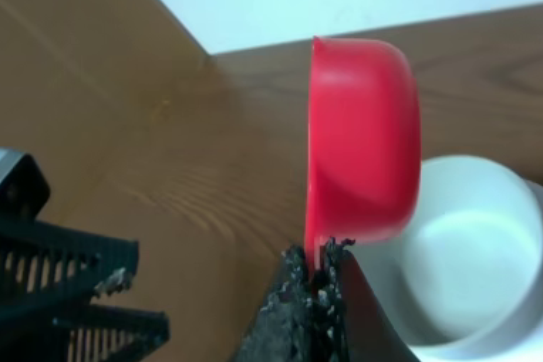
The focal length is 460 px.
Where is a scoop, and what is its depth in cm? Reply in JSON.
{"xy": [363, 100], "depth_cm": 10.2}
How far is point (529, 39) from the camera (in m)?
0.454
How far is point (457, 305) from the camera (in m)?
0.272
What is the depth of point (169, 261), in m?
0.554
